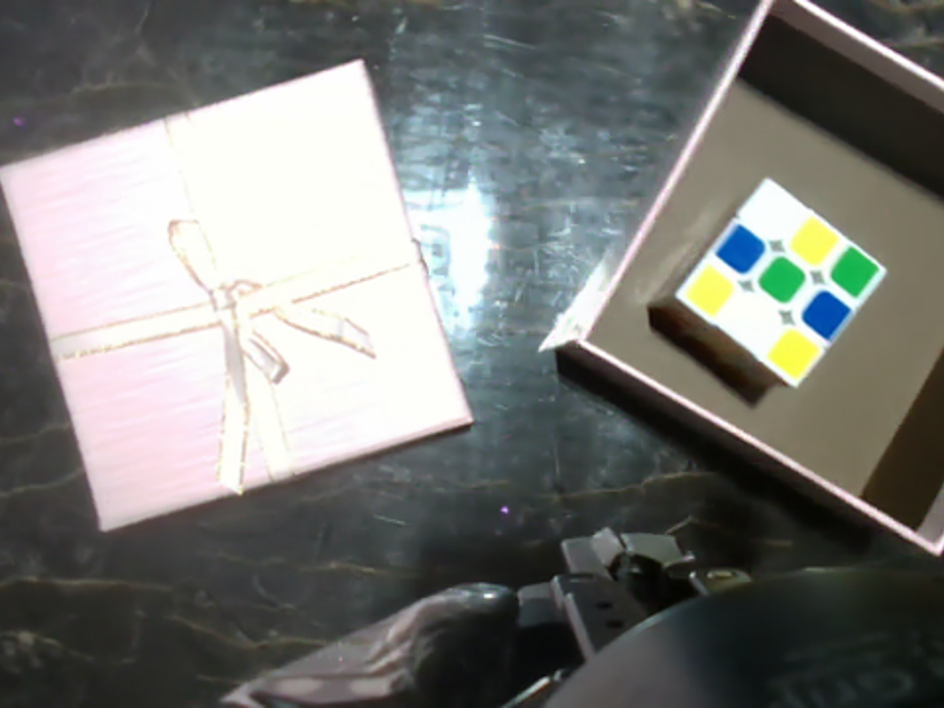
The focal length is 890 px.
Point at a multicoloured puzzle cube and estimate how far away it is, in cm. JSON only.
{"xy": [764, 303], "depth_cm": 32.6}
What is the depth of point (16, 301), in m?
0.38
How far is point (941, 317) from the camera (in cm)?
38.2
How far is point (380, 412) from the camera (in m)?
0.35
